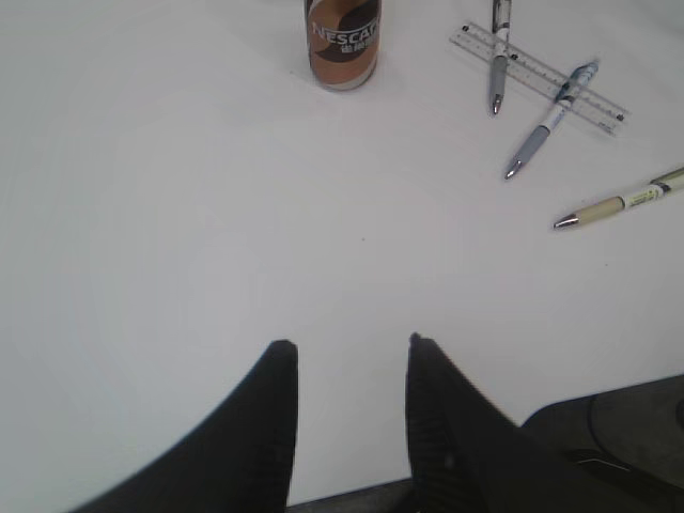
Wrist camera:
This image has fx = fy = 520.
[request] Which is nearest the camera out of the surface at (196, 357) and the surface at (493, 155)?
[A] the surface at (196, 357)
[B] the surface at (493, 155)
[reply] A
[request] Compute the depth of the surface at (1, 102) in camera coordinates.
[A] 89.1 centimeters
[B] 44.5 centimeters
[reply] B
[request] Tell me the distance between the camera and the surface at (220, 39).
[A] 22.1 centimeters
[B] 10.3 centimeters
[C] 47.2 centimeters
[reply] C
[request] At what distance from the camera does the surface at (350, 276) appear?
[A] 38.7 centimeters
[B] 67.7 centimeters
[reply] A
